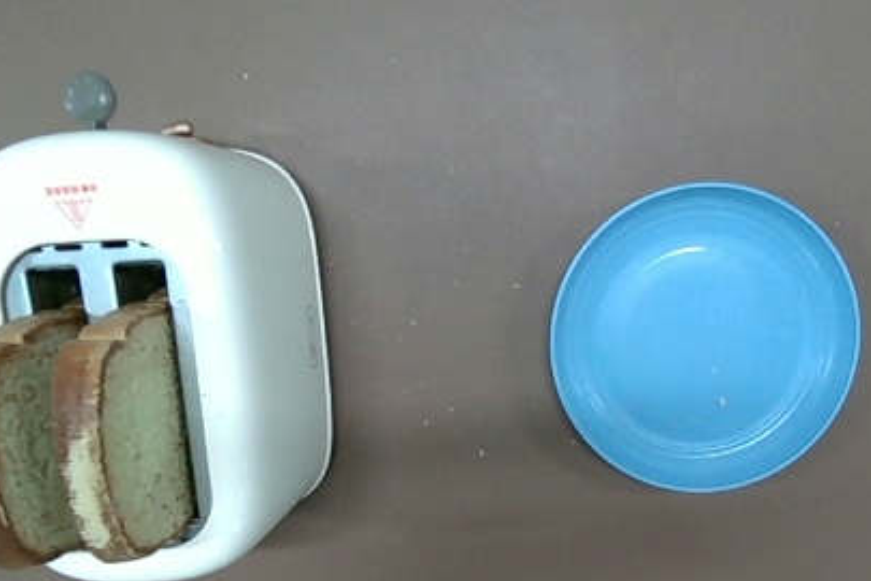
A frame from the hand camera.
Tell me how far into the scene the blue plate sits, measured from the camera. Report lengths in cm. Answer in JSON.
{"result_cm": 54.6}
What's the depth of the toaster in this frame in cm? Answer in JSON.
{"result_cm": 38.1}
Tell me how wide the blue plate is. Report lengths in cm. Answer in JSON.
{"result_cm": 19.7}
